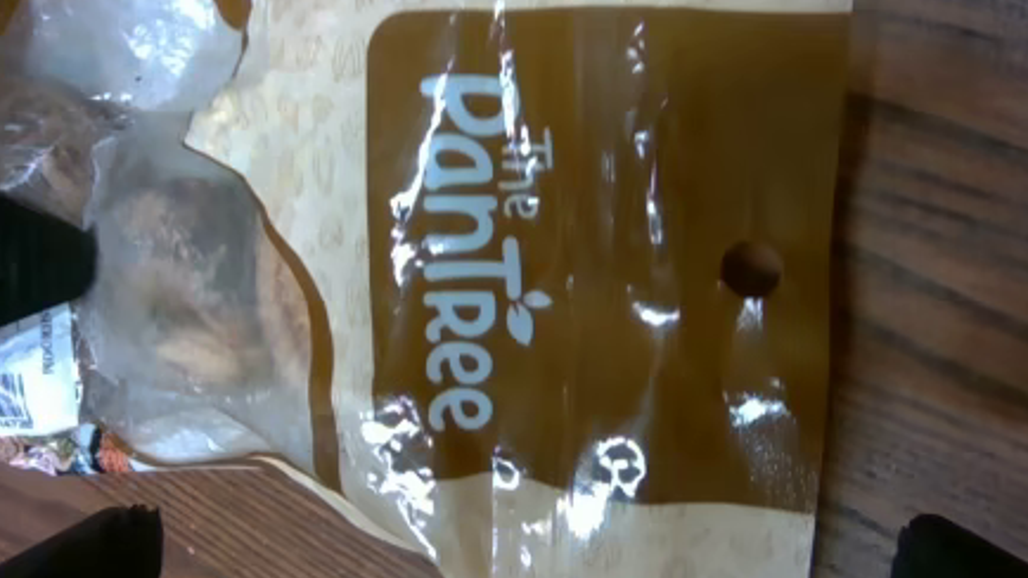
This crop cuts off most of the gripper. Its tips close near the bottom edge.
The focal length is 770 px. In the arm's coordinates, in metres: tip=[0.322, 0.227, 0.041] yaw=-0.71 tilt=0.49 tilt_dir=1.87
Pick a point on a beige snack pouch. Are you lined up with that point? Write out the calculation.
Beige snack pouch: at (522, 114)
Where the gripper would land: (611, 453)
Error right in the image ≈ -0.016 m
Error up in the image ≈ 0.054 m
Image right, in the arm's axes = (cos(yaw), sin(yaw)) = (cos(-0.71), sin(-0.71)) = (0.758, -0.652)
Image up, in the arm's axes = (-sin(yaw), cos(yaw)) = (0.652, 0.758)
Move = error right × image right + error up × image up = -0.016 × (0.758, -0.652) + 0.054 × (0.652, 0.758) = (0.023, 0.051) m
Goal = tip + move = (0.322, 0.227) + (0.023, 0.051) = (0.345, 0.278) m
Distance to move = √(0.023² + 0.051²) = 0.056 m
Lined up (within 0.02 m)? 0.056 ≥ 0.02, so no
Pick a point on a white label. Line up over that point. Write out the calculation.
White label: at (10, 370)
Where the gripper would land: (611, 453)
Error right in the image ≈ -0.141 m
Error up in the image ≈ -0.004 m
Image right, in the arm's axes = (cos(yaw), sin(yaw)) = (cos(-0.71), sin(-0.71)) = (0.758, -0.652)
Image up, in the arm's axes = (-sin(yaw), cos(yaw)) = (0.652, 0.758)
Move = error right × image right + error up × image up = -0.141 × (0.758, -0.652) + (-0.004) × (0.652, 0.758) = (-0.109, 0.089) m
Goal = tip + move = (0.322, 0.227) + (-0.109, 0.089) = (0.213, 0.316) m
Distance to move = √((-0.109)² + 0.089²) = 0.141 m
Lined up before moving (within 0.02 m)? 0.141 ≥ 0.02, so no
